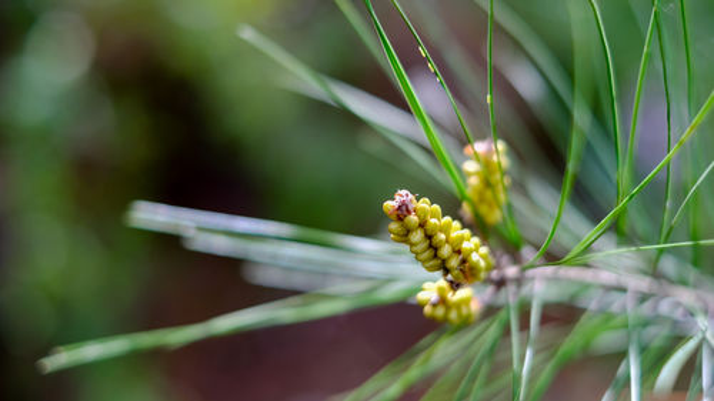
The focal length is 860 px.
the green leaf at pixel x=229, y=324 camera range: 7.4 inches
